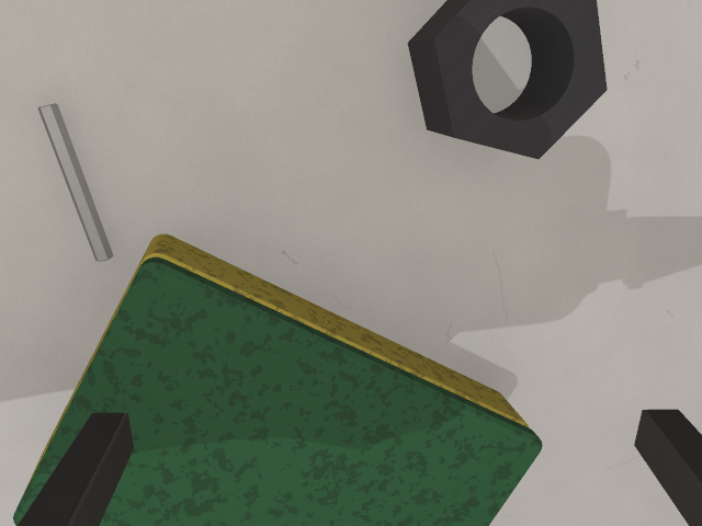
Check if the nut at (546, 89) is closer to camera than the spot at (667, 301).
Yes.

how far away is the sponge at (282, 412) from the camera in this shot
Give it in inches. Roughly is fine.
6 inches.

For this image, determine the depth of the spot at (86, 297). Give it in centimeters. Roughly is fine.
16 centimeters.

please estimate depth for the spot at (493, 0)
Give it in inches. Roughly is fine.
5 inches.

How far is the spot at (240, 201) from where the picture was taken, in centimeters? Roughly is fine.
16 centimeters.

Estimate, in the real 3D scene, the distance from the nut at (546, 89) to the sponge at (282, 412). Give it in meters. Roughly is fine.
0.10 meters.

